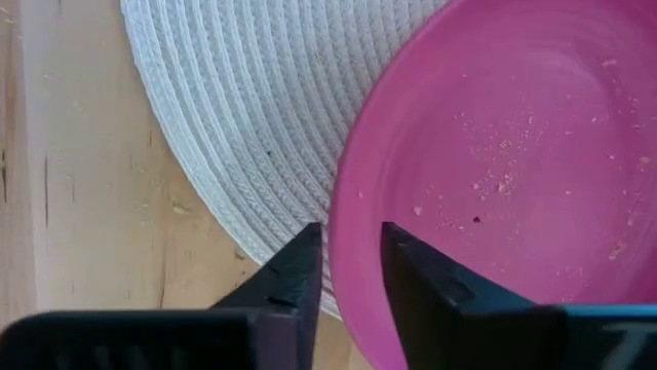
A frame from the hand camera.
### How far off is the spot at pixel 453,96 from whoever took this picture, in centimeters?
approx. 13.4 cm

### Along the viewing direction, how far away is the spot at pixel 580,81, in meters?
approx. 0.142 m

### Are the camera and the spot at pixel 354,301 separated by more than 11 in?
no

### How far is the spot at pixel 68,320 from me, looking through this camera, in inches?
approx. 1.4 in

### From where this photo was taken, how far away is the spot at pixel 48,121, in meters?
approx. 0.115 m

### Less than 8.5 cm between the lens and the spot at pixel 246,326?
yes

